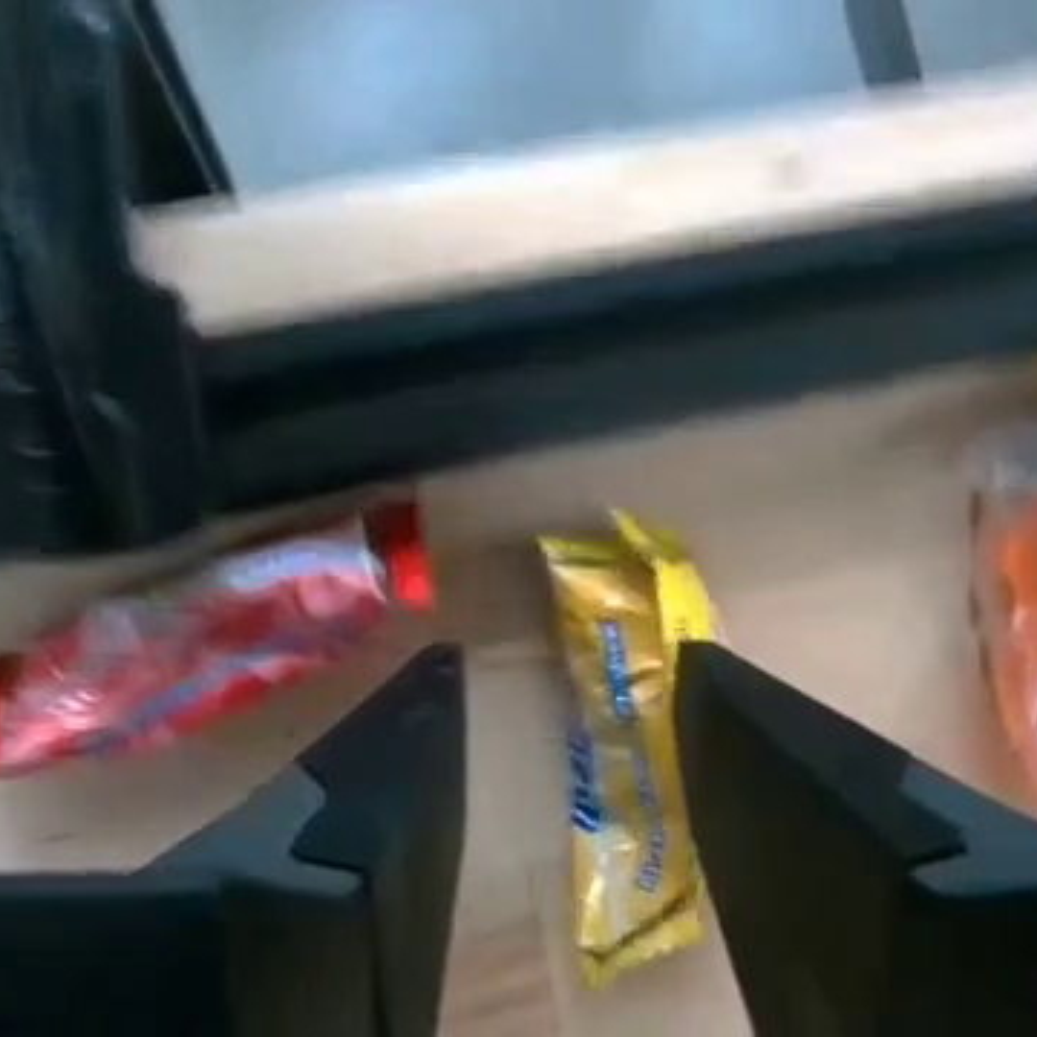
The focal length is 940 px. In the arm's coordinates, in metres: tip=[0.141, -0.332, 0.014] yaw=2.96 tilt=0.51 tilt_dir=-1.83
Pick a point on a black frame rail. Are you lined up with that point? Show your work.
Black frame rail: pixel (50, 318)
Going straight down, the gripper lands at: (568, 675)
Error right in the image: about -0.057 m
Error up in the image: about 0.036 m
Image right, in the arm's axes = (cos(yaw), sin(yaw)) = (cos(2.96), sin(2.96)) = (-0.984, 0.181)
Image up, in the arm's axes = (-sin(yaw), cos(yaw)) = (-0.181, -0.984)
Move = error right * image right + error up * image up = -0.057 * (-0.984, 0.181) + 0.036 * (-0.181, -0.984) = (0.050, -0.046) m
Goal = tip + move = (0.141, -0.332) + (0.050, -0.046) = (0.191, -0.378) m
Distance to move = sqrt(0.050^2 + (-0.046)^2) = 0.068 m
Lined up (within 0.02 m)? 0.068 >= 0.02, so no
